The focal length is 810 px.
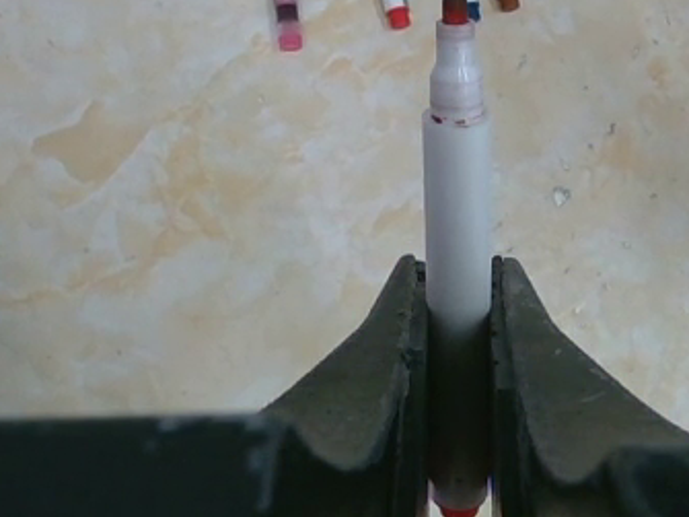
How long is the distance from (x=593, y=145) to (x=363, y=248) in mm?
120

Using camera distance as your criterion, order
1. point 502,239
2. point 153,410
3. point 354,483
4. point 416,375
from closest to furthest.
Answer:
point 354,483 < point 416,375 < point 153,410 < point 502,239

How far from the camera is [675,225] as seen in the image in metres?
0.37

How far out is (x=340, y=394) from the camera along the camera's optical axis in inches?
3.46

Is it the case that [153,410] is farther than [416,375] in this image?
Yes

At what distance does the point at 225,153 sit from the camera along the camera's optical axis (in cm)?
33.9

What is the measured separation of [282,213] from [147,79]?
78mm

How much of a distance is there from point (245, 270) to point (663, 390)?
0.638 feet

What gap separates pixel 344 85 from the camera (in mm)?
349

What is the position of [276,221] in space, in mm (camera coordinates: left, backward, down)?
(27, -340, -16)

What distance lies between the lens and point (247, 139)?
34.1 cm

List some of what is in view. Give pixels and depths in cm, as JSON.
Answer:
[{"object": "white-barrelled pen", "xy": [457, 176], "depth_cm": 10.2}]

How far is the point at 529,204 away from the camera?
357mm

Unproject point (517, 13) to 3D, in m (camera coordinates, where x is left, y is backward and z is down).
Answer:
(-0.081, -0.365, -0.115)

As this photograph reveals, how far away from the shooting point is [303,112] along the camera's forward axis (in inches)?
13.59

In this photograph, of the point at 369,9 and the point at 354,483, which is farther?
the point at 369,9

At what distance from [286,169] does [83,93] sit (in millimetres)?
85

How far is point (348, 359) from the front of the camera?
99 millimetres
